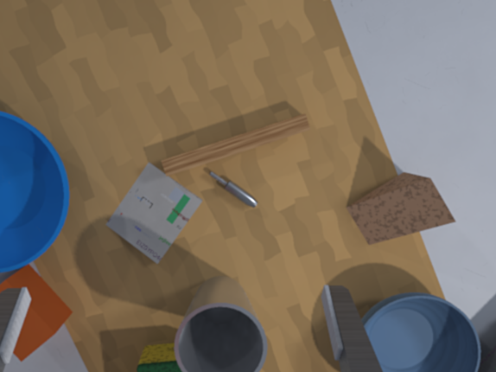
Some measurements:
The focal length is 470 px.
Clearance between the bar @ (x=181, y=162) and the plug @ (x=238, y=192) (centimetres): 0.8
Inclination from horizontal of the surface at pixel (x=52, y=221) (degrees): 45
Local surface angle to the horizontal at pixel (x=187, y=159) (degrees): 0
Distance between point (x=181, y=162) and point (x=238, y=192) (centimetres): 5.6
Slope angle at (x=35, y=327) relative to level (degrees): 0
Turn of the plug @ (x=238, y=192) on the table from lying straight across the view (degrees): 36
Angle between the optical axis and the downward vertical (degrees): 8
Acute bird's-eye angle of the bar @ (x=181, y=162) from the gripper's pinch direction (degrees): 18
